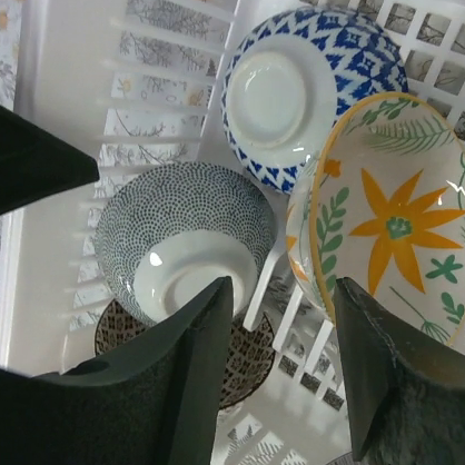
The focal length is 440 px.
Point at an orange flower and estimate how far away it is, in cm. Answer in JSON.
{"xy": [401, 224], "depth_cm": 21.4}
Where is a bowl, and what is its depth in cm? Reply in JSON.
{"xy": [312, 60], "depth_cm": 21.9}
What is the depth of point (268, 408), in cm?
35.2
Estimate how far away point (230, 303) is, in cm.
14.5
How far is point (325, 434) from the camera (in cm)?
32.7
